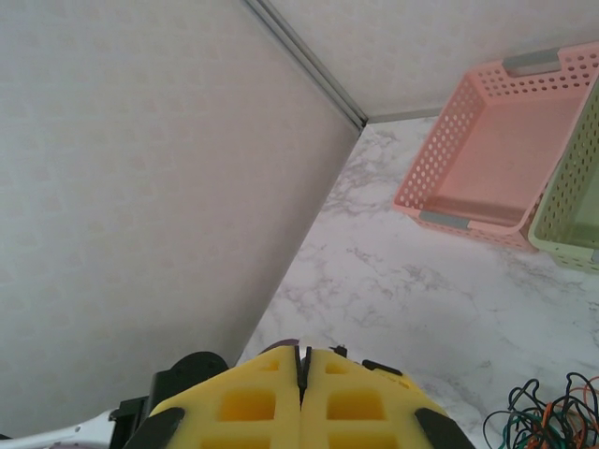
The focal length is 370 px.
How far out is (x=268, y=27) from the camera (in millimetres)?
784

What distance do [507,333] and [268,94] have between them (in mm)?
646

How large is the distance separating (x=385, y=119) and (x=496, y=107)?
280 mm

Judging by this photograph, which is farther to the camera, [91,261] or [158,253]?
[158,253]

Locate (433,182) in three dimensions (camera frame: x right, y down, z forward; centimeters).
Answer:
(23.1, -7.7, 63.6)

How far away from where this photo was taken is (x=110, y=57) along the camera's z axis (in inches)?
24.42

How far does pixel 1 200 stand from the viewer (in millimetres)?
558

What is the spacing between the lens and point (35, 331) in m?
0.608

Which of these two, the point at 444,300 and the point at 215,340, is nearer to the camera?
the point at 444,300

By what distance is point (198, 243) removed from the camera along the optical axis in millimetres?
765

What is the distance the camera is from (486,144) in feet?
2.052

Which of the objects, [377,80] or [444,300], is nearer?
[444,300]

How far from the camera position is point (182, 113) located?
708mm

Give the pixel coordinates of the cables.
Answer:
(543, 412)

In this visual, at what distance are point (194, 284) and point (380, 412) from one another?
29.44 inches

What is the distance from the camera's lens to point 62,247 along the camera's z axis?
61.6 centimetres

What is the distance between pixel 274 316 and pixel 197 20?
609mm

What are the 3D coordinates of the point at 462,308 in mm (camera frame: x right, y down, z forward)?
(228, 113, 515)
